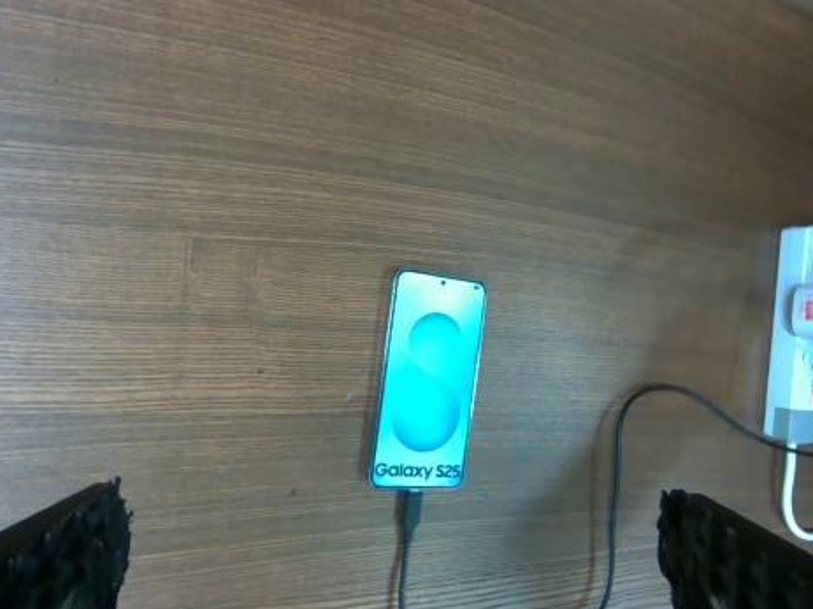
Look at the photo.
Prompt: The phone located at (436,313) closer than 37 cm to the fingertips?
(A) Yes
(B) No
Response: A

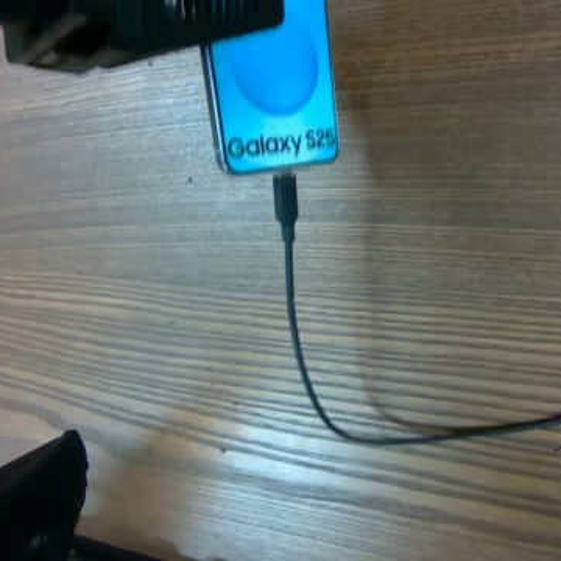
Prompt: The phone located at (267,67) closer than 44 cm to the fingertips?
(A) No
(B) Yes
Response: B

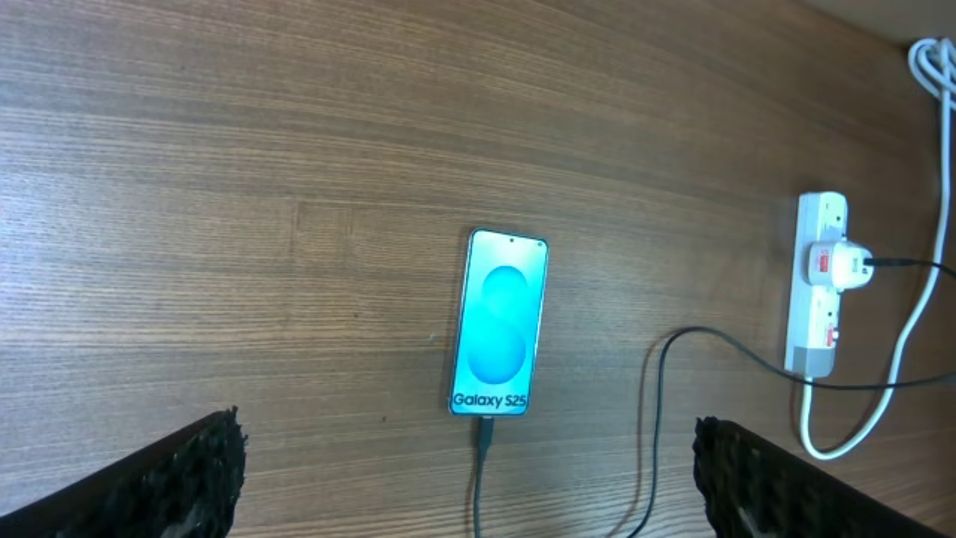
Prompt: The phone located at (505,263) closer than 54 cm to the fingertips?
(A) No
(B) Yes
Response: B

